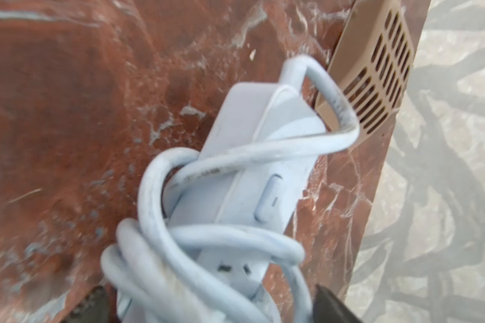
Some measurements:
Which side of the pale blue power strip @ column 261, row 144 would I tap, right or left as seen in the image, to move it closer to the beige slotted scoop @ column 378, row 55?
Answer: left
If the image is revealed gradually from the bottom up, which of the pale blue power strip @ column 261, row 144 or the beige slotted scoop @ column 378, row 55 appears first?
Answer: the pale blue power strip
To decrease the gap between the pale blue power strip @ column 261, row 144 and the beige slotted scoop @ column 378, row 55 by moving only the pale blue power strip @ column 261, row 144, do I sweep it right or left in the image?
Answer: right
If a torch held at the camera lights two identical objects, which ends up lit more weakly, the pale blue power strip @ column 261, row 144 or the beige slotted scoop @ column 378, row 55?
Answer: the beige slotted scoop
